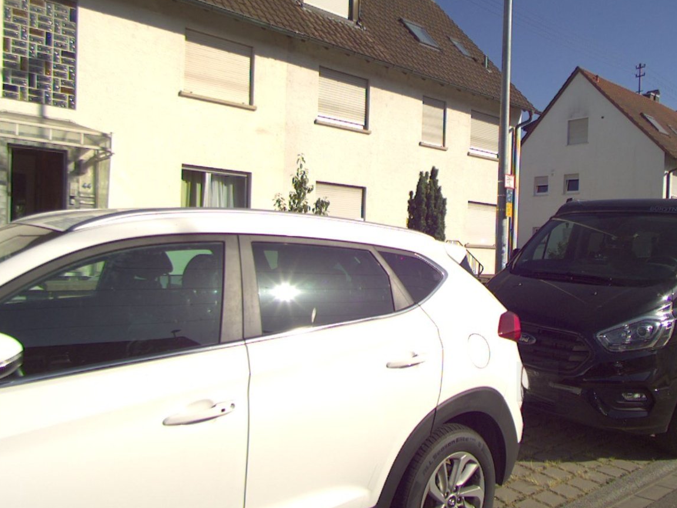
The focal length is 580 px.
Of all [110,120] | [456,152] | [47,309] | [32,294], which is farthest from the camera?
[456,152]

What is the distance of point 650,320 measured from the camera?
4.14m

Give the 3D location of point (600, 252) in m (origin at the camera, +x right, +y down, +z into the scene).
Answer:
(2.42, -0.02, 5.26)

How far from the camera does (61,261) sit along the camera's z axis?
1856 millimetres

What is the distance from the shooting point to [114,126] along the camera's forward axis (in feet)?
36.8

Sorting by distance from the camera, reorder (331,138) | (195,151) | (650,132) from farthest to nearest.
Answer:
(650,132) > (331,138) > (195,151)

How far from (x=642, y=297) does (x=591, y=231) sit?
2203mm

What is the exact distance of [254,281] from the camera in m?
2.23

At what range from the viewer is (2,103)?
10.1 metres

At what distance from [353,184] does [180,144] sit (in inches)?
179

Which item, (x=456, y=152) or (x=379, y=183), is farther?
(x=456, y=152)

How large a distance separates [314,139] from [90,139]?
501 centimetres

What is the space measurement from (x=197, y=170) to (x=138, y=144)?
57.7 inches

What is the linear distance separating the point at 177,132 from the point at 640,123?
23374mm

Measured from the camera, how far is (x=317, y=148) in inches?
551

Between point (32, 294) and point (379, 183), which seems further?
point (379, 183)

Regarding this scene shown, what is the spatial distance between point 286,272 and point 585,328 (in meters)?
2.76

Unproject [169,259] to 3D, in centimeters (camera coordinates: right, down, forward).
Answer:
(-59, 2, 209)

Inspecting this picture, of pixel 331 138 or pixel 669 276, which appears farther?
pixel 331 138

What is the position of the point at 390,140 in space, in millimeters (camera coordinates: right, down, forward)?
(1392, -2871, 15416)

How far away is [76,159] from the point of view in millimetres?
10795

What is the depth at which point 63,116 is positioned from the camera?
420 inches

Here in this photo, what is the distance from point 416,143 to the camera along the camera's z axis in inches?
630
